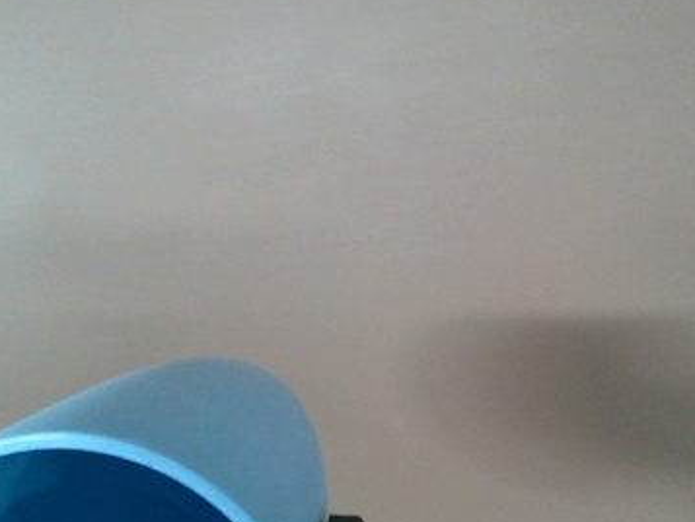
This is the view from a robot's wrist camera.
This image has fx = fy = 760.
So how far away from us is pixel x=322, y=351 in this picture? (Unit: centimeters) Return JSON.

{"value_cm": 39.1}

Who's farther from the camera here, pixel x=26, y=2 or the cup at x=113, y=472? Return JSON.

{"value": "pixel x=26, y=2"}

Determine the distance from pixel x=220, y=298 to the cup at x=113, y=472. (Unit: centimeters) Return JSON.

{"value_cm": 21.1}

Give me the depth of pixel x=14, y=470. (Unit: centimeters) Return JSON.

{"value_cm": 16.7}

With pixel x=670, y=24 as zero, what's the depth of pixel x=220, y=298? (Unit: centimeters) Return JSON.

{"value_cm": 10.0}

